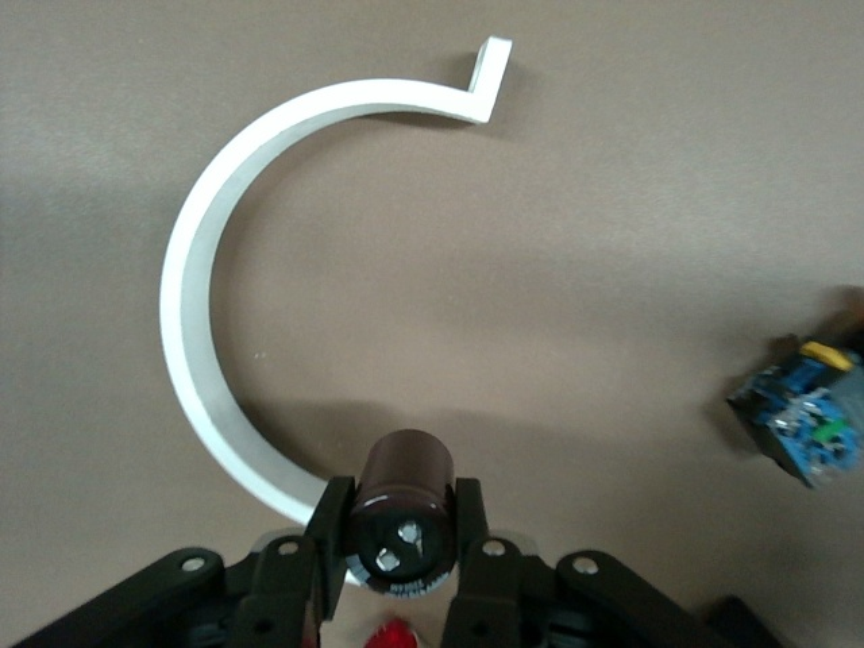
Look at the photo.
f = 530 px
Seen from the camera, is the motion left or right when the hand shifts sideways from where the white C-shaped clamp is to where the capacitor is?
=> right
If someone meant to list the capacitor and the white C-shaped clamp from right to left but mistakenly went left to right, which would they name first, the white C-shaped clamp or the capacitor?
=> the white C-shaped clamp
